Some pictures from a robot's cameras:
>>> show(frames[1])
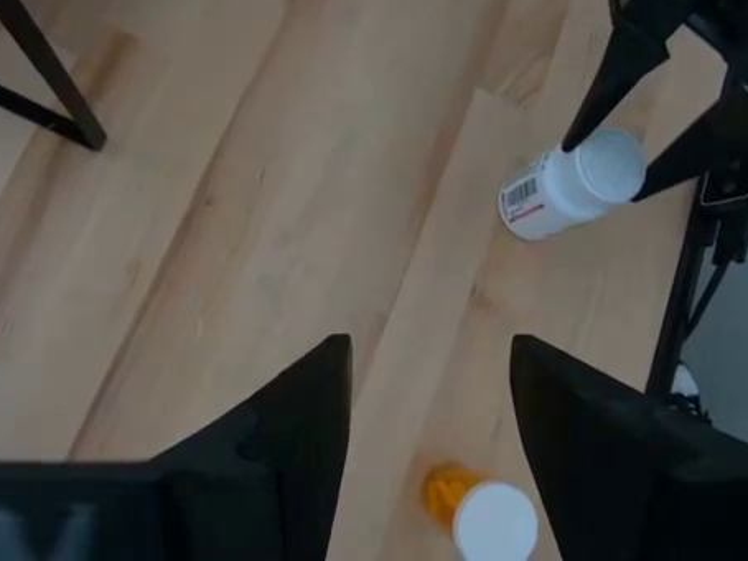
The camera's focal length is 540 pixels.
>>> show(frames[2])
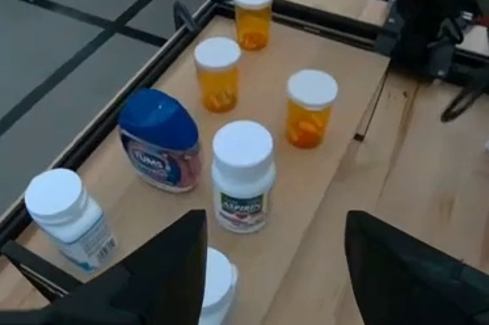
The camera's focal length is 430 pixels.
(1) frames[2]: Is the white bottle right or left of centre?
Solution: Left.
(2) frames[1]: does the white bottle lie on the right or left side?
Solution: Right.
